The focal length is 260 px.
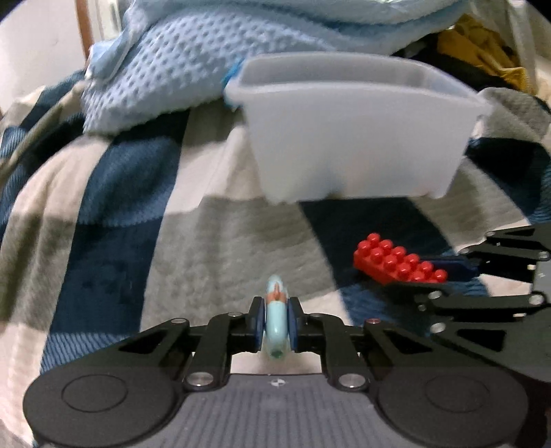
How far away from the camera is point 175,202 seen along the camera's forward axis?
0.300 metres

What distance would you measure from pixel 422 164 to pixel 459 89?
0.404ft

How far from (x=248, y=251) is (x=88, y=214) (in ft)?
0.711

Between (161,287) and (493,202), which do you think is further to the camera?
(493,202)

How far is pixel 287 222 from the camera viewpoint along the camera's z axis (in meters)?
0.261

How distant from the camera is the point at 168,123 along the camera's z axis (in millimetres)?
332

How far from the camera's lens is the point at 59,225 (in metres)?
0.241

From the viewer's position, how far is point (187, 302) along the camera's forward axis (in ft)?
0.673

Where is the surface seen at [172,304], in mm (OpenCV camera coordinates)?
(-88, 51, 203)

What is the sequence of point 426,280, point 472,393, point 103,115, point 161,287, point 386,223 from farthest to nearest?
point 103,115 > point 386,223 > point 161,287 > point 426,280 > point 472,393

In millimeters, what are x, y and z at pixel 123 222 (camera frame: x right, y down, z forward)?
(-191, -28, 283)

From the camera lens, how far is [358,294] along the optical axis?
0.194 metres

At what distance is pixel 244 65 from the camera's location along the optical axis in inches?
9.58

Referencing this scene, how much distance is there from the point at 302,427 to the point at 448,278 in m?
0.158

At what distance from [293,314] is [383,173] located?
197mm

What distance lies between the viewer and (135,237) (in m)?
0.265

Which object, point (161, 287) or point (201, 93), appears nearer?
point (161, 287)

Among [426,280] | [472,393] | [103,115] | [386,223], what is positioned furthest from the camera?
[103,115]

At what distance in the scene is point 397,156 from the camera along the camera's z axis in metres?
0.227

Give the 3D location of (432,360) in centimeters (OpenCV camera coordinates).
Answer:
(4.7, 3.5, 6.1)

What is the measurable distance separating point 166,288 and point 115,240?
0.114 meters

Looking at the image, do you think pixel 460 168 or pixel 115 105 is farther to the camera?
pixel 460 168

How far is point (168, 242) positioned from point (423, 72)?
410mm
